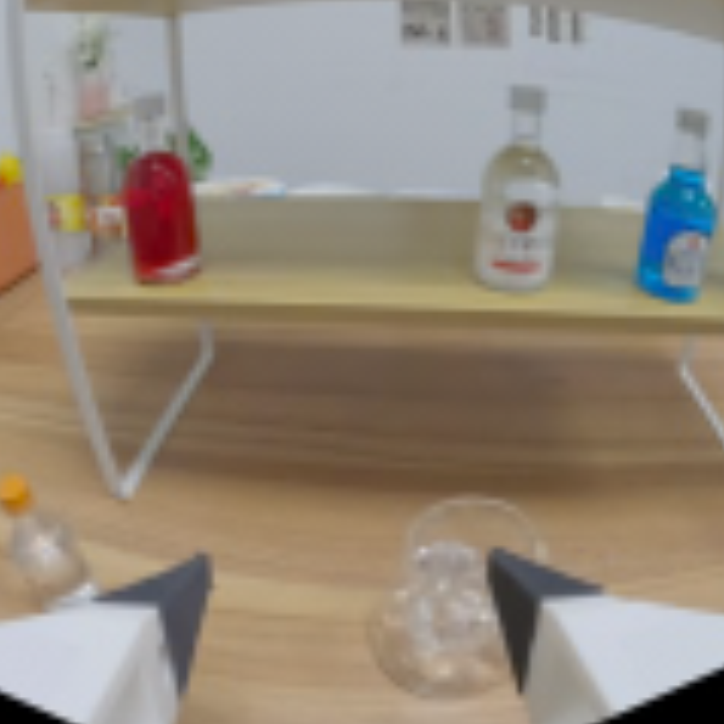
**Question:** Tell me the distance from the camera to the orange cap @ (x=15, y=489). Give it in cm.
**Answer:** The orange cap @ (x=15, y=489) sits about 21.3 centimeters away.

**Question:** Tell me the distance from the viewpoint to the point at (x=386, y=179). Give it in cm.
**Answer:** Depth: 201.1 centimeters.

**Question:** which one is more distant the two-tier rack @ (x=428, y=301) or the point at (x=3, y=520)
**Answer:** The point at (x=3, y=520), it's more distant.

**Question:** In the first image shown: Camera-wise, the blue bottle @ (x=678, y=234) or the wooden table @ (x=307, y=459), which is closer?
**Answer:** The closer one is the blue bottle.

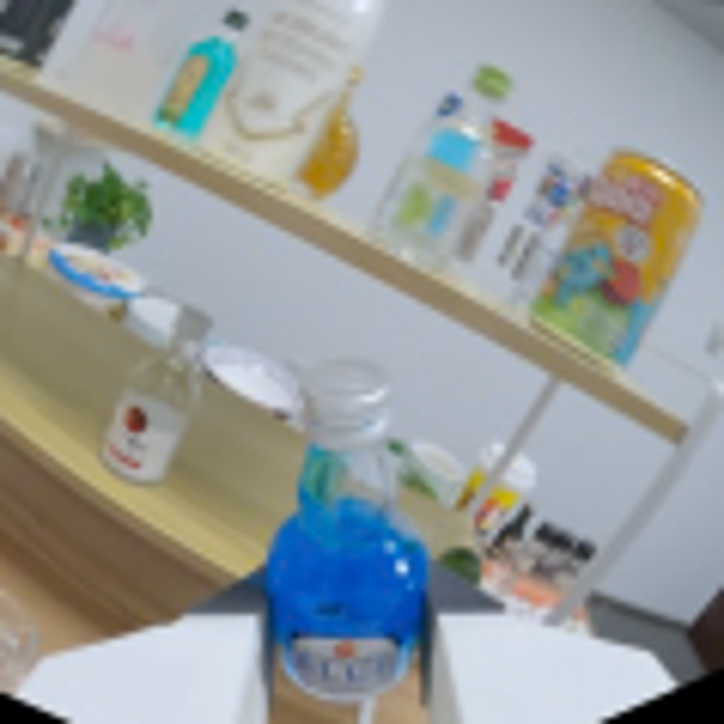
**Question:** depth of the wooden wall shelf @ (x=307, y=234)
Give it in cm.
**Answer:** Maybe 20.5 centimeters.

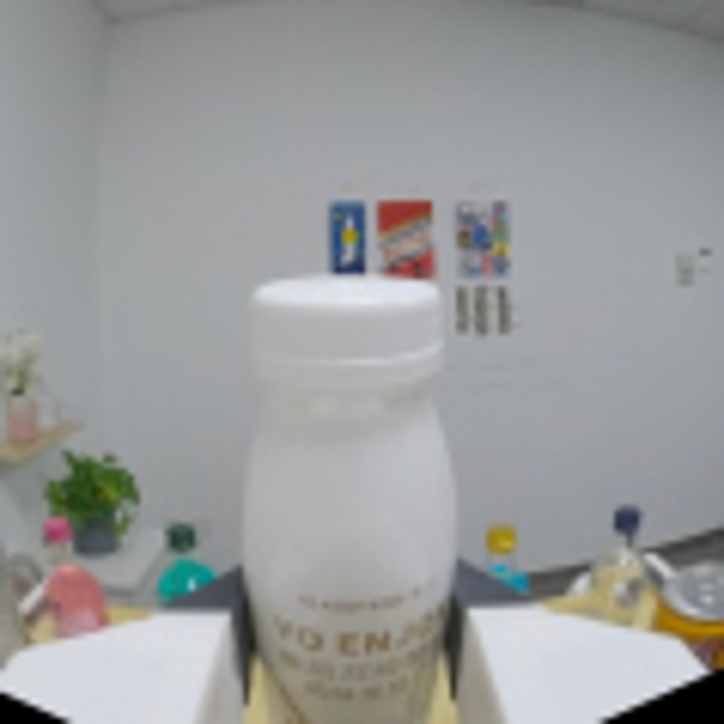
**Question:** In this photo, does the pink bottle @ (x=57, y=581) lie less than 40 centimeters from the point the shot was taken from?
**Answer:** Yes

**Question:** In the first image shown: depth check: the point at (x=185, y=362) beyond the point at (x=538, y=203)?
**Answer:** Yes

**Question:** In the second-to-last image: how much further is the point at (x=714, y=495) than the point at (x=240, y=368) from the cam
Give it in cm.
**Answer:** It's 145.6 centimeters farther away.

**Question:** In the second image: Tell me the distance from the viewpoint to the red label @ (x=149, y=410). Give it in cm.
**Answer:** Roughly 24.8 centimeters.

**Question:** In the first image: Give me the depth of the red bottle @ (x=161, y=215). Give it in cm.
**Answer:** Roughly 24.7 centimeters from the viewpoint.

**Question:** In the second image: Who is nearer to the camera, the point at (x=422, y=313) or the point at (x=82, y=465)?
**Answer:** The point at (x=82, y=465).

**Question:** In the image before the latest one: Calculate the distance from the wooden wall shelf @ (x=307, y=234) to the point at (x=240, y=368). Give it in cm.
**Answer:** Somewhere around 54.0 centimeters.

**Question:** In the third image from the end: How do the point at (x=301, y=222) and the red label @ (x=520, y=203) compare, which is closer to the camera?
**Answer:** It looks like the red label @ (x=520, y=203) is nearer.

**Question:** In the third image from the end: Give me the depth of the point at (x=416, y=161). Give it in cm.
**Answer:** Maybe 196.2 centimeters.

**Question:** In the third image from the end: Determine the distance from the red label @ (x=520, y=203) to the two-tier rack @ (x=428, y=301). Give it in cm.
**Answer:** 6.3 centimeters or so.

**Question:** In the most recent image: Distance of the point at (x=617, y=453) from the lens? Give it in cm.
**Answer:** It's 212.7 centimeters away.

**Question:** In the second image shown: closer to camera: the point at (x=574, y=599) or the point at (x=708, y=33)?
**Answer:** The closer one is the point at (x=574, y=599).

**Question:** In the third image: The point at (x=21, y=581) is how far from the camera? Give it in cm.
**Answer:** Its depth is about 60.1 centimeters.

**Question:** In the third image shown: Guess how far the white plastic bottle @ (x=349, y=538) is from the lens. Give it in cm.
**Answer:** The depth is 9.0 centimeters.

